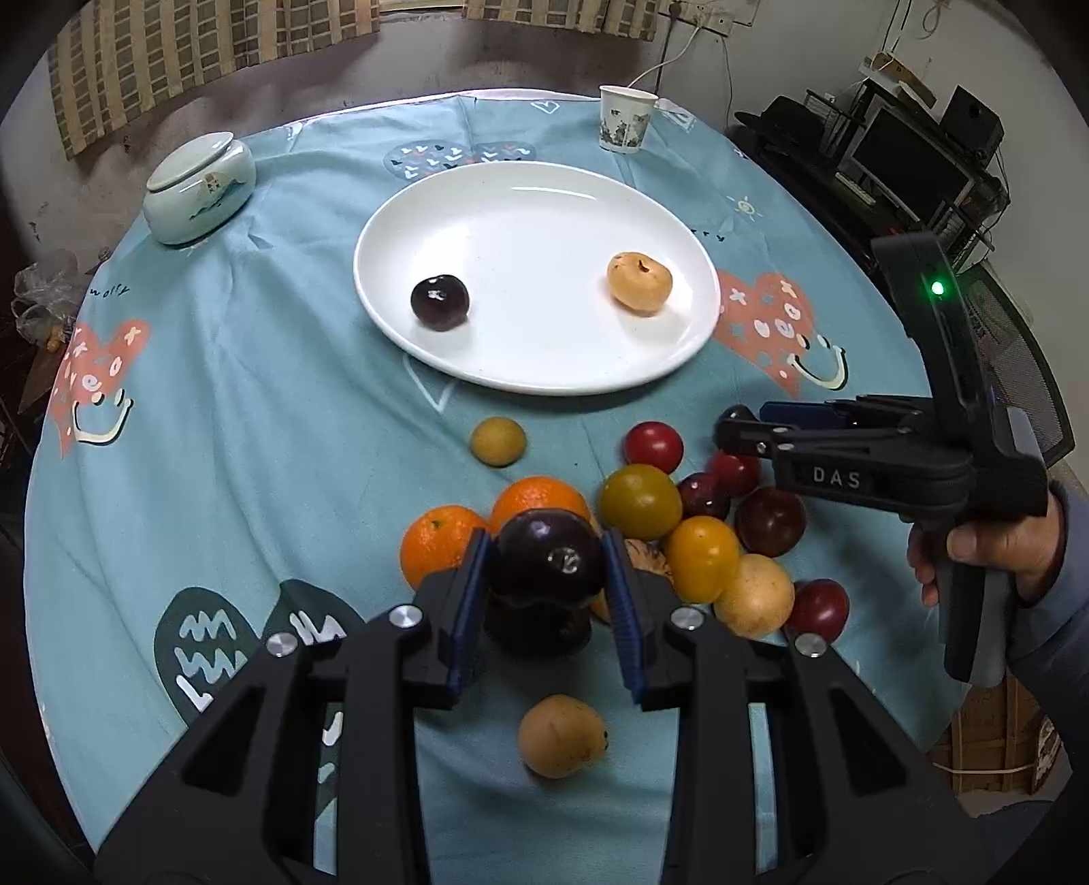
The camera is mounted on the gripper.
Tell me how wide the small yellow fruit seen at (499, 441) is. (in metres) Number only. 0.027
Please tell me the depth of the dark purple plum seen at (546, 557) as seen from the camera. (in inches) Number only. 4.1
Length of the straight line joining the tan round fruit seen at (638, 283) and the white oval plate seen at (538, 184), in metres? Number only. 0.154
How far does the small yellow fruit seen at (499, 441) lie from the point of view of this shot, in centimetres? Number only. 20.6
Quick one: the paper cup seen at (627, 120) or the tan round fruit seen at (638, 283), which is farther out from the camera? paper cup
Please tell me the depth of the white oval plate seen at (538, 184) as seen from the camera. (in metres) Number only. 0.323
